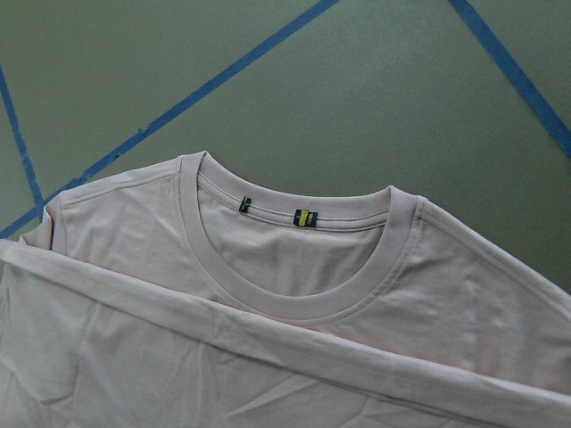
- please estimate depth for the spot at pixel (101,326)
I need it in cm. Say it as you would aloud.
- thirty-five centimetres
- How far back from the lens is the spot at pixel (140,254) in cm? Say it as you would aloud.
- thirty-four centimetres
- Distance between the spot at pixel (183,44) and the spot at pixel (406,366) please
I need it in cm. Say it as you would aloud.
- thirty-one centimetres
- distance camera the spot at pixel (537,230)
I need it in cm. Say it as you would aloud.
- twenty-five centimetres
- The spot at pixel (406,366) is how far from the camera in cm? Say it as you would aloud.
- twenty-six centimetres
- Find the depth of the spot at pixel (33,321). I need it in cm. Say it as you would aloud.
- thirty-seven centimetres
